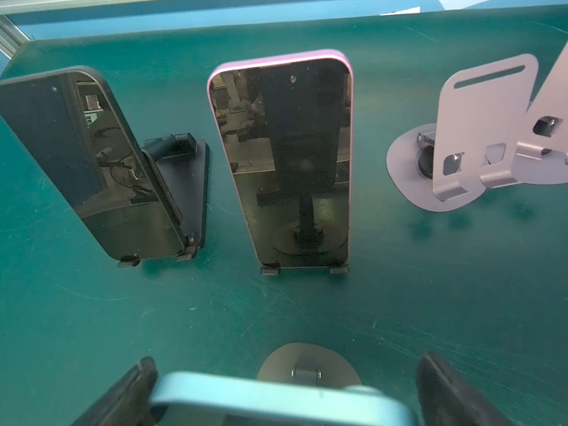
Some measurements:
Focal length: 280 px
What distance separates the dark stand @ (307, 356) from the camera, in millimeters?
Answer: Approximately 219 millimeters.
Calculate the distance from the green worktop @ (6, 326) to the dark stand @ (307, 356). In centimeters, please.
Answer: Straight line: 28.2 centimeters.
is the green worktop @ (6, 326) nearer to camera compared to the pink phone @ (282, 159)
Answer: No.
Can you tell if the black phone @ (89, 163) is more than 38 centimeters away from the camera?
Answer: No.
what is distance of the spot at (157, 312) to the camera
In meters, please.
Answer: 0.250 meters from the camera.
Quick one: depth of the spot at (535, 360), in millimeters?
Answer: About 196 millimeters from the camera.
